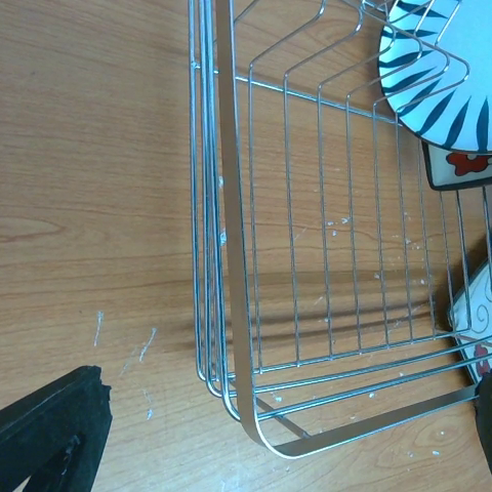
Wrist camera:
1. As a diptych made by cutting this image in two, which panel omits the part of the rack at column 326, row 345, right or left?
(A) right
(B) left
B
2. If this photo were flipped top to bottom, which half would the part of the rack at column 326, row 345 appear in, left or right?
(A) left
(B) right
B
